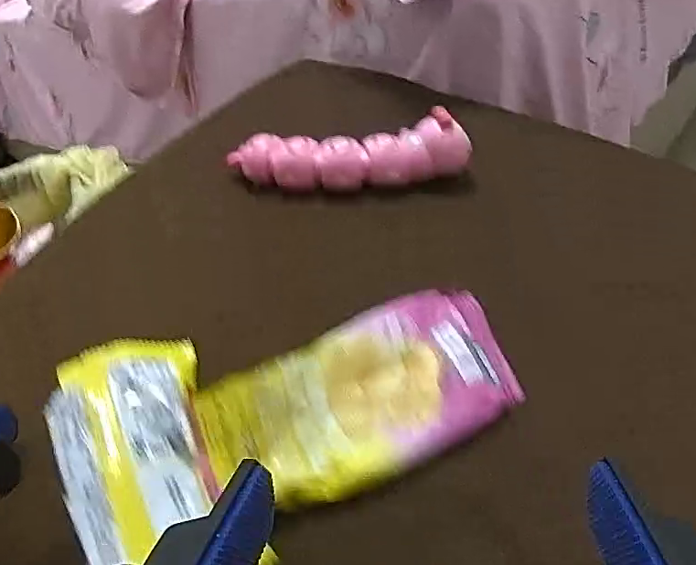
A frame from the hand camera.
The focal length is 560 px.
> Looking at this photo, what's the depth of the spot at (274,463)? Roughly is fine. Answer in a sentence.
It's 20 centimeters away.
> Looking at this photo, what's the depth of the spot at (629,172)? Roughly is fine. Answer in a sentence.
It's 34 centimeters away.
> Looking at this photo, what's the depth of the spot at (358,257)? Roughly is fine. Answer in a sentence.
It's 29 centimeters away.
